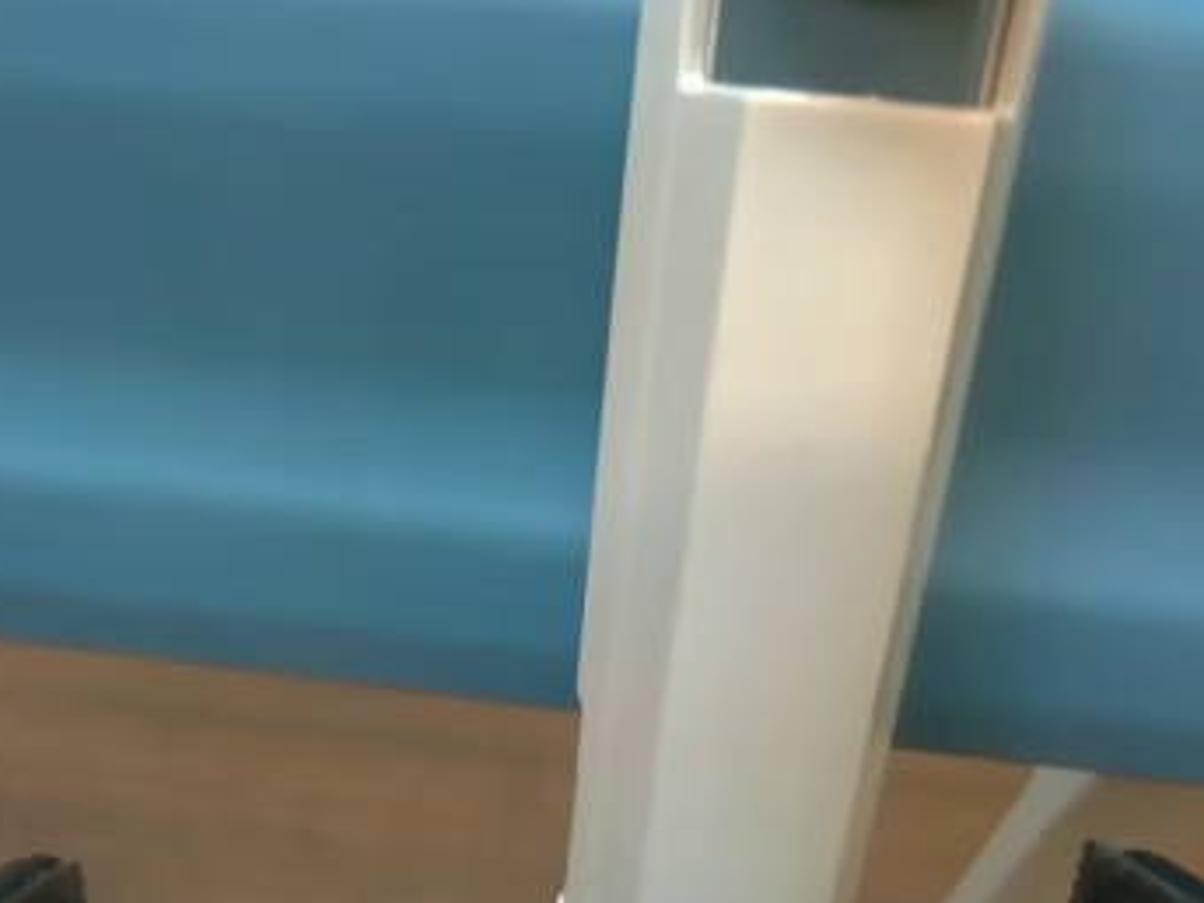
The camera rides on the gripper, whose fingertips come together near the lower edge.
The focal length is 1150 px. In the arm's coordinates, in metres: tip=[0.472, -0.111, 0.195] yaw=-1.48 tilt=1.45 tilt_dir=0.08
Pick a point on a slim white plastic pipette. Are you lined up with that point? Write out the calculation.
Slim white plastic pipette: at (785, 579)
Spot straight below the gripper: (588, 867)
Error right in the image ~ 0.011 m
Error up in the image ~ -0.005 m, ignoring height (the point only appears above the landing spot because of the viewpoint)
Image right, in the arm's axes = (cos(yaw), sin(yaw)) = (cos(-1.48), sin(-1.48)) = (0.091, -0.996)
Image up, in the arm's axes = (-sin(yaw), cos(yaw)) = (0.996, 0.091)
Move = error right * image right + error up * image up = 0.011 * (0.091, -0.996) + (-0.005) * (0.996, 0.091) = (-0.004, -0.011) m
Goal = tip + move = (0.472, -0.111) + (-0.004, -0.011) = (0.468, -0.122) m
Distance to move = sqrt((-0.004)**2 + (-0.011)**2) = 0.012 m
Lined up (within 0.02 m)? 0.012 < 0.02, so yes
